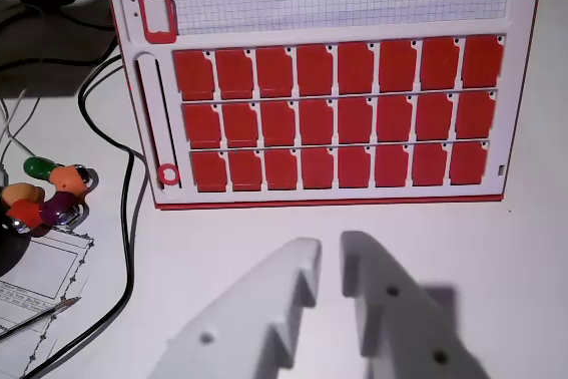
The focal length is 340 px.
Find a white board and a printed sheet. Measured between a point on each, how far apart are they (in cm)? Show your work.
White board: pixel (515, 95), depth: about 26.9 cm
Printed sheet: pixel (28, 279), depth: about 30.6 cm
Gap across the image: about 43.2 cm
Depth gap = 30.6 - 26.9 = 3.7 cm
Total distance = sqrt(gap across the image^2 + depth gap^2) = sqrt(43.2^2 + 3.7^2) = 43.4 cm
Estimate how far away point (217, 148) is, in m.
0.295
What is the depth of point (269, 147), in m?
0.293
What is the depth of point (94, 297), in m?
0.296
